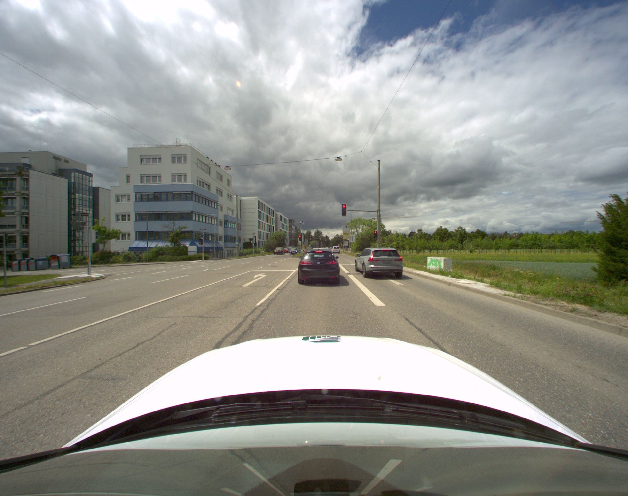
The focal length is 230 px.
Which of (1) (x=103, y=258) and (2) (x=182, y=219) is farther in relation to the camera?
(2) (x=182, y=219)

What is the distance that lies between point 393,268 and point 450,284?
2.44 meters

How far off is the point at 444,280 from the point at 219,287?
898 centimetres

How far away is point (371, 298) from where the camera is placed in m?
6.94

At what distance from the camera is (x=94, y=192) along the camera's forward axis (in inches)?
2245

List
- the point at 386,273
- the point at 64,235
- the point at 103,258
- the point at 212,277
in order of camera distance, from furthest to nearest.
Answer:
1. the point at 64,235
2. the point at 103,258
3. the point at 212,277
4. the point at 386,273

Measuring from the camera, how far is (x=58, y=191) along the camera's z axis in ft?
159

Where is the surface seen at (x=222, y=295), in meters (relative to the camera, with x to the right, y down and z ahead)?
(-3.09, 1.56, 7.59)

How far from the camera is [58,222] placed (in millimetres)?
48626

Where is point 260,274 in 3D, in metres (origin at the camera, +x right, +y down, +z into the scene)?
(-3.34, 1.56, 13.47)

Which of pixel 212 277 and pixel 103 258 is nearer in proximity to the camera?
pixel 212 277

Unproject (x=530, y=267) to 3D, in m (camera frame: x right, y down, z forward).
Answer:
(16.15, 1.61, 17.85)

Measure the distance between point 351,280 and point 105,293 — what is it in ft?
31.8

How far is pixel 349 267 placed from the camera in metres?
17.8

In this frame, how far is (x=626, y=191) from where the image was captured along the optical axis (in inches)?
497

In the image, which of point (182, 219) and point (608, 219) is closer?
point (608, 219)

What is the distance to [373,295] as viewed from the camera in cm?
738

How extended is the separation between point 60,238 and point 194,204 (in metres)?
31.1

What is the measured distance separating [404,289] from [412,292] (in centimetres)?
44

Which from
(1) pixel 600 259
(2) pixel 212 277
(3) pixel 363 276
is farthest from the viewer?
(1) pixel 600 259

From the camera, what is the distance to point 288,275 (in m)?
12.8

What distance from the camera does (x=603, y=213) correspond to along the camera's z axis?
43.8 feet

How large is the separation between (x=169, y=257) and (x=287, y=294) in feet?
108
